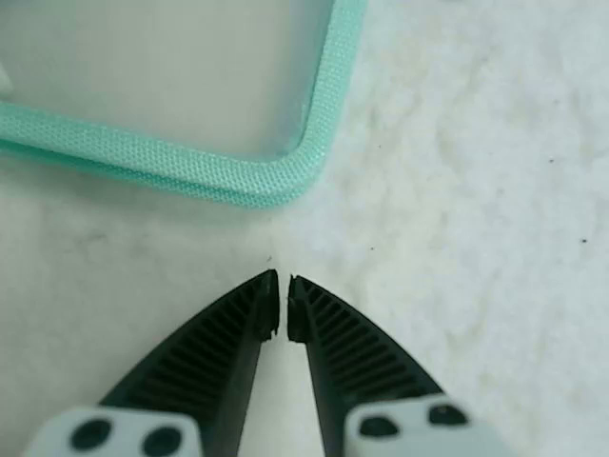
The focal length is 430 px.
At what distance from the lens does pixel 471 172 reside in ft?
0.50

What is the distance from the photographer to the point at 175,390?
0.291 ft

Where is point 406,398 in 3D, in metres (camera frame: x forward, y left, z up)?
(0.088, -0.019, -0.035)

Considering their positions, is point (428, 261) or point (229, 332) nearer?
point (229, 332)

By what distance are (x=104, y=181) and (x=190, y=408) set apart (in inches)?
3.63

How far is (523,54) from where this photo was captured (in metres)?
0.16

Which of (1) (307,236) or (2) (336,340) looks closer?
(2) (336,340)

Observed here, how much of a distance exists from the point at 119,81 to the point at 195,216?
52mm

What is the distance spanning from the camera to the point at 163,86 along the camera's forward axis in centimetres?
14.7

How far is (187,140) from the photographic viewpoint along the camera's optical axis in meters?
0.15

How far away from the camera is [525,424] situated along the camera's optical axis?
0.476 ft

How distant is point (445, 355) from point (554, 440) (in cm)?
4.4

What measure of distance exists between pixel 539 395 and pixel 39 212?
17.8 centimetres

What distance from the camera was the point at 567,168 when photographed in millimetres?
156

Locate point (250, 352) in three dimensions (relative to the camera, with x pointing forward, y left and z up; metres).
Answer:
(0.107, 0.016, -0.031)

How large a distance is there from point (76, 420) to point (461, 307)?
11.8 centimetres

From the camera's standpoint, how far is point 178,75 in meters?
0.15

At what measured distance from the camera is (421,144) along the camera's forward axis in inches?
6.03

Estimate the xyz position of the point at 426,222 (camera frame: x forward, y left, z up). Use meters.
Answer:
(0.151, -0.040, 0.002)

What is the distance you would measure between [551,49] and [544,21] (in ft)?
0.04
